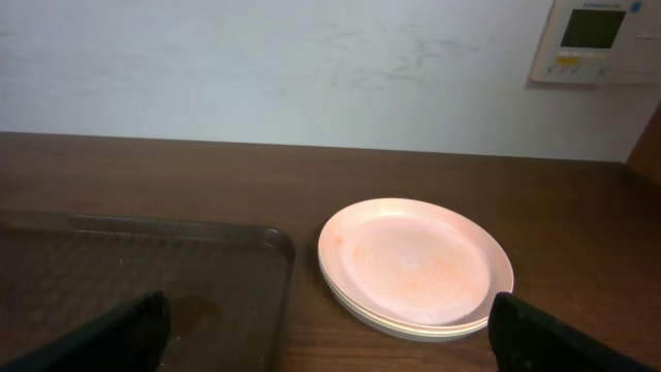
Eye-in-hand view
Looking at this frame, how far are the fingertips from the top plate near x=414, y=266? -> 274 mm
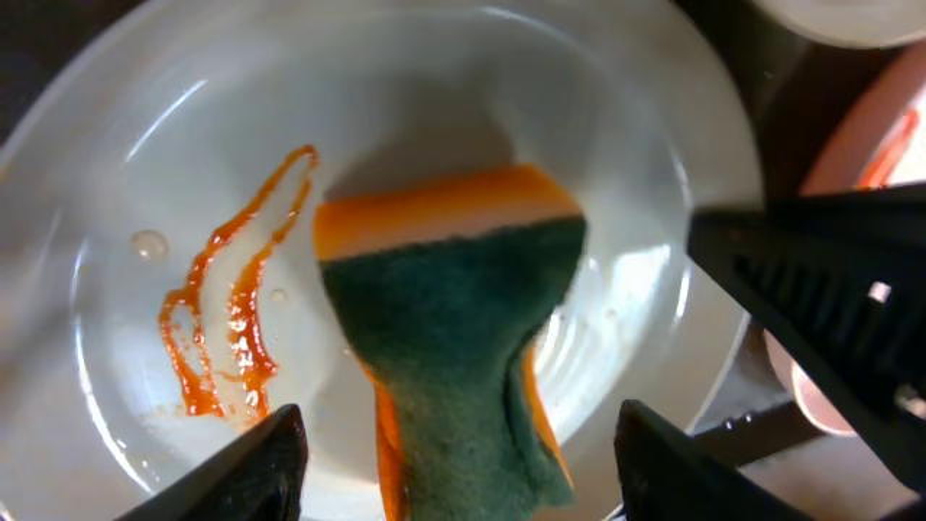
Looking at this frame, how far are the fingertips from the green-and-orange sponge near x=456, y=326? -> 21 mm
